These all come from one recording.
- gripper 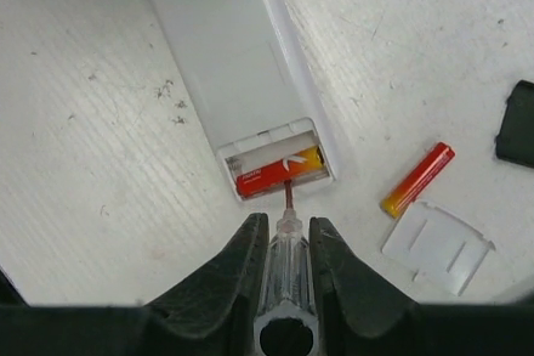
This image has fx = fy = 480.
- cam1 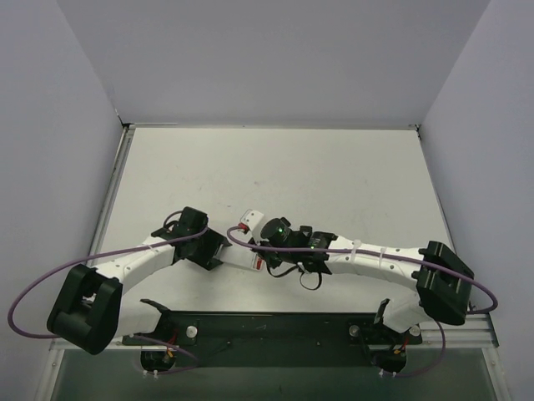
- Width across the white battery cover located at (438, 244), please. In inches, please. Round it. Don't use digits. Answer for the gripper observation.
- two inches
